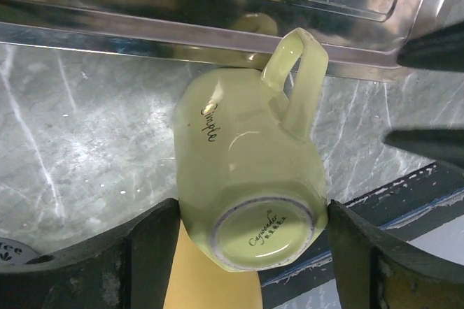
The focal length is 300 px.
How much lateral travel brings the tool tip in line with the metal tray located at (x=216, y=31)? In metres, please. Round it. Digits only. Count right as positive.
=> -0.03
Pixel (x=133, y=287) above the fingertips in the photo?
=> no
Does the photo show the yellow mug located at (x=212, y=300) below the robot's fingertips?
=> yes
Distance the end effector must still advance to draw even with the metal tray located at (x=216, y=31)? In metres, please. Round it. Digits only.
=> 0.10
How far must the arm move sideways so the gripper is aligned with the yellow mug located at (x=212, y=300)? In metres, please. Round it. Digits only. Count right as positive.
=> -0.03
